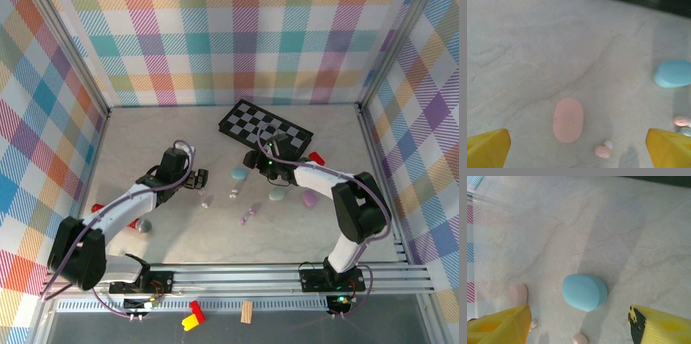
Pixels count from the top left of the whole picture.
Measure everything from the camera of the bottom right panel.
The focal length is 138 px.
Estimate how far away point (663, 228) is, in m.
0.129
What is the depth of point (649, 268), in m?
0.137
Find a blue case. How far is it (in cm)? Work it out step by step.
Pixel: (585, 292)
Opposite edges: (585, 274), (585, 311)
Size in pixels = 311 - 274 = 37 px
Physical size: about 4.3 cm
Distance from the camera = focal length * physical size / size in pixels = 138 * 4.3 / 37 = 16.0 cm
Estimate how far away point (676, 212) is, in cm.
12.3
